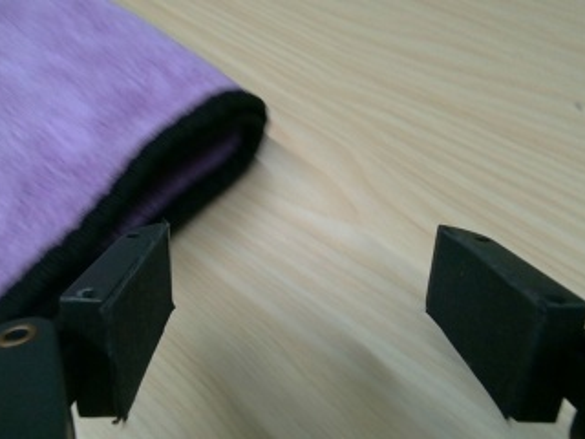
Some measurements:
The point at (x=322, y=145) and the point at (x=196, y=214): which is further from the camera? point at (x=322, y=145)
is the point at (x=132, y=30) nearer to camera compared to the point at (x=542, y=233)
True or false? false
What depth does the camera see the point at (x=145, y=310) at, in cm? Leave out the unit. 7.6
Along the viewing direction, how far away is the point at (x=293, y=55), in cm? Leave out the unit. 21.1
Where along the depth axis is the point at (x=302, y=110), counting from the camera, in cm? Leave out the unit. 18.7
